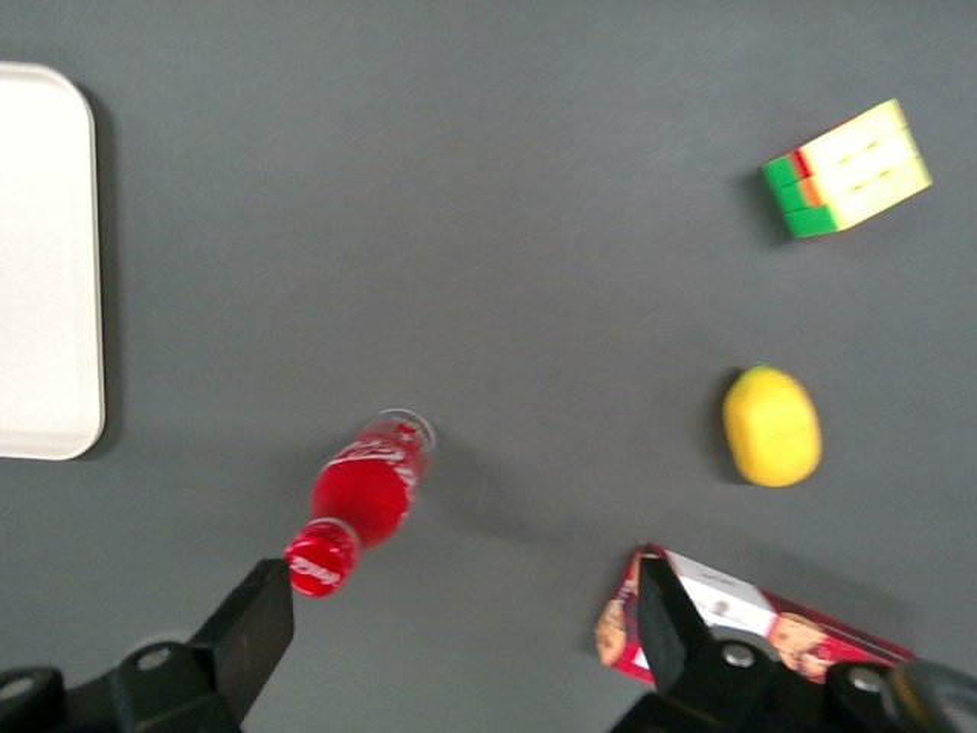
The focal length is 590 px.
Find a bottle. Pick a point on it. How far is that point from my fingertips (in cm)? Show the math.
Where the fingertips would meet: at (458, 569), depth ≈ 15.5 cm
Bottle: at (364, 487), depth ≈ 30.4 cm
Forward = object depth − fingertip depth = 30.4 − 15.5 = 14.9 cm
Right of the fingertips ≈ -5.8 cm
Down from the fingertips ≈ 0.9 cm
Straight-line distance = √(forward² + right² + down²) = √(14.9² + (-5.8)² + 0.9²) = 16.0 cm
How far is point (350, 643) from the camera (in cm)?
45.2
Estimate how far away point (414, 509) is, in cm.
43.6
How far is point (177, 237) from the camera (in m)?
0.408
